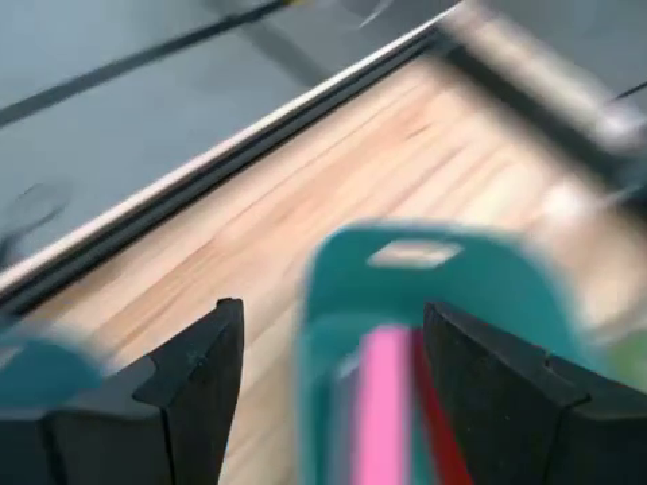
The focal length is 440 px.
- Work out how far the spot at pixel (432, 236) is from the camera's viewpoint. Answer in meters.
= 0.313
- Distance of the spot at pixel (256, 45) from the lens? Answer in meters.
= 1.838
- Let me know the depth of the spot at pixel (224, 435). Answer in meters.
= 0.088
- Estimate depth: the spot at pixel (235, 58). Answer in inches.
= 69.3
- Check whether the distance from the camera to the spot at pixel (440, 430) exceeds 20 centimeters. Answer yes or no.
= Yes
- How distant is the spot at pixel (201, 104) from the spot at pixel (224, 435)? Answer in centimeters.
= 164.8
